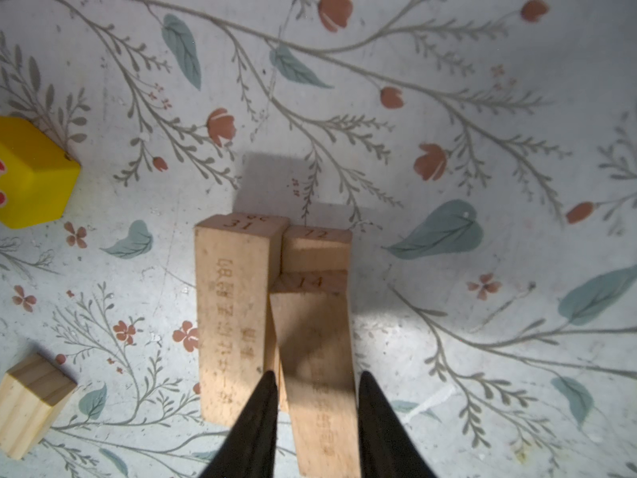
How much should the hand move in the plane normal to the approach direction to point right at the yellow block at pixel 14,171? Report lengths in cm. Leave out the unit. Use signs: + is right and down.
(-11, -6)
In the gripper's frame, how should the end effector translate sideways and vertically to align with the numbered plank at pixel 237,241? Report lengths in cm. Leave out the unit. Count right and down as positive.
(-2, -5)
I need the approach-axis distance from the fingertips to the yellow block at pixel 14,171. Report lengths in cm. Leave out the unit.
4
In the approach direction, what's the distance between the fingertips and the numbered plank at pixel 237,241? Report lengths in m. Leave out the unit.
0.01
